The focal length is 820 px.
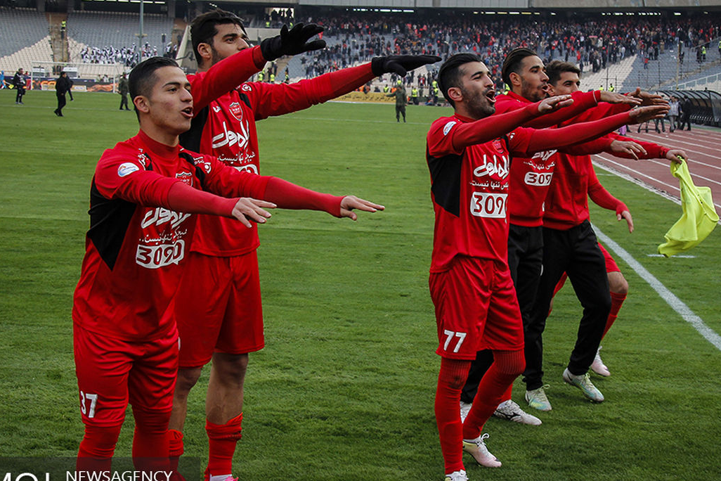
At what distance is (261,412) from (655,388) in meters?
2.84

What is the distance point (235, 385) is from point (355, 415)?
1250 mm

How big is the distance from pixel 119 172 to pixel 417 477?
7.67ft

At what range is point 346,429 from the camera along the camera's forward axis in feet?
16.5

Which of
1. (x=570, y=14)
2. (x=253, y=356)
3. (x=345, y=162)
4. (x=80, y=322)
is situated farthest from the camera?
(x=570, y=14)

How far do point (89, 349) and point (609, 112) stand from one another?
3.37 m

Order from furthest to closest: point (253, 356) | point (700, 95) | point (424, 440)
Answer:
point (700, 95) → point (253, 356) → point (424, 440)

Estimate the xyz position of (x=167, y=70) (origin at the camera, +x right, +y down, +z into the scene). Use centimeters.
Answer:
(-83, -73, 356)

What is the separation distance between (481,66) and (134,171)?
194 cm

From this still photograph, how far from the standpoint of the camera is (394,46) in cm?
7159

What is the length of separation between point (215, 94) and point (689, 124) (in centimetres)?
3849

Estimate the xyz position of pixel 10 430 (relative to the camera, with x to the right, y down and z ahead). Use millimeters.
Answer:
(-2039, 1106, 4836)

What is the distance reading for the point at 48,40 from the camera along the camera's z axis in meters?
70.5

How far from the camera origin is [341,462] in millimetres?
4580

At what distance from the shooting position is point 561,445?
4924 millimetres

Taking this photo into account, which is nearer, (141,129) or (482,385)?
(141,129)

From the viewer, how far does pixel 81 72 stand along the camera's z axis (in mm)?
61883

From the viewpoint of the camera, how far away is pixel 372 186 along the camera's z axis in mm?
15643

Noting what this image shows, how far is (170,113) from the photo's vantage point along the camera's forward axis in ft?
11.7

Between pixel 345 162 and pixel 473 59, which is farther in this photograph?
pixel 345 162

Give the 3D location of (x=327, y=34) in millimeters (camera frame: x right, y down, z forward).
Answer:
(-2949, -18227, 73225)

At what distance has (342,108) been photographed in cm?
4727

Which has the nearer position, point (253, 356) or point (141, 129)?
point (141, 129)
